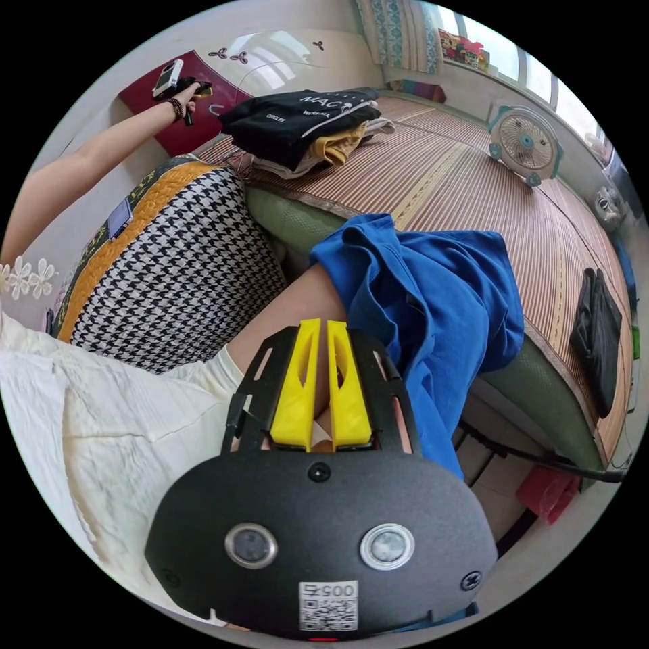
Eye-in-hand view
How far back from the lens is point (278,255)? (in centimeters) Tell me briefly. Somewhere near 70.4 cm.
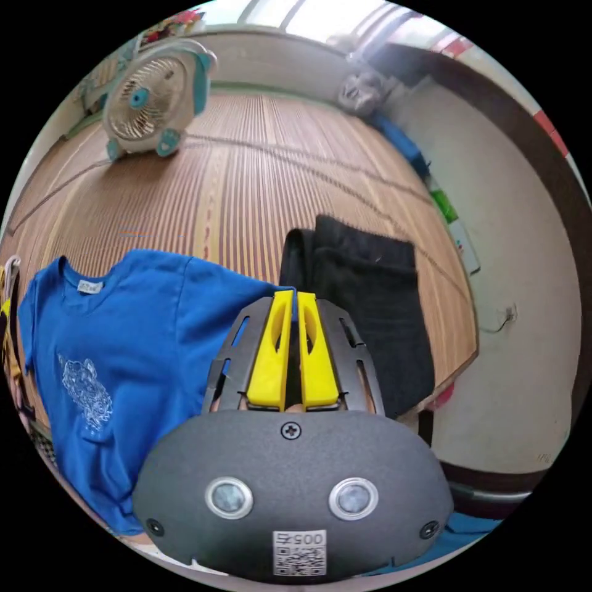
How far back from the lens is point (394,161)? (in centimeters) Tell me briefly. Somewhere near 64.8 cm.
